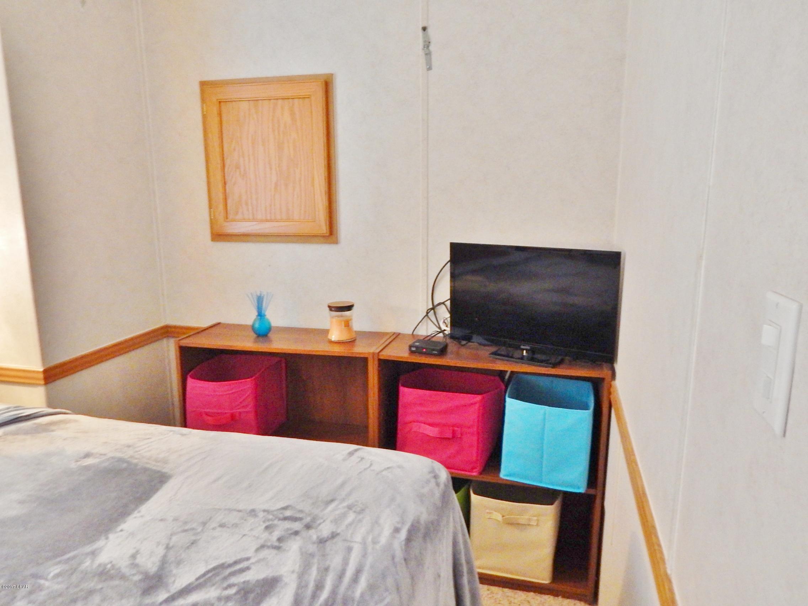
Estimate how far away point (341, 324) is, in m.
2.075
